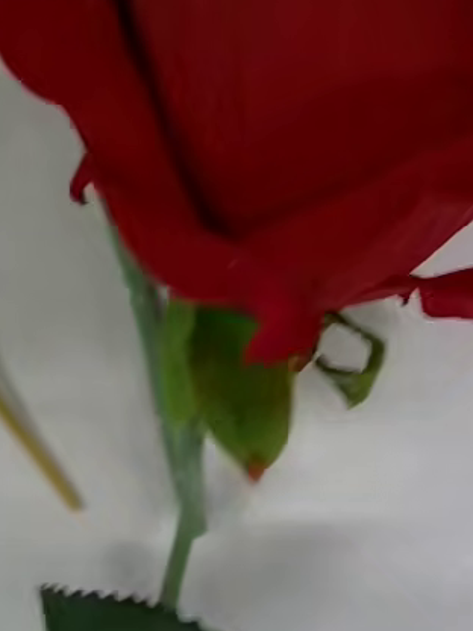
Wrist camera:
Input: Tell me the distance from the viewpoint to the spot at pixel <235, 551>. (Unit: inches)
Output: Roughly 6.0 in.
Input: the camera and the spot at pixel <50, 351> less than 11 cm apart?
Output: Nope.
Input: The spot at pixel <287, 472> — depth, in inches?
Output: Roughly 5.7 in.
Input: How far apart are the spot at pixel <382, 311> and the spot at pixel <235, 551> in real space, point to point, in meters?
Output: Roughly 0.072 m.
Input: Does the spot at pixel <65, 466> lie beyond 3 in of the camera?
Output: Yep.
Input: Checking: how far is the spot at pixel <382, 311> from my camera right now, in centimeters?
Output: Roughly 13.1 cm.
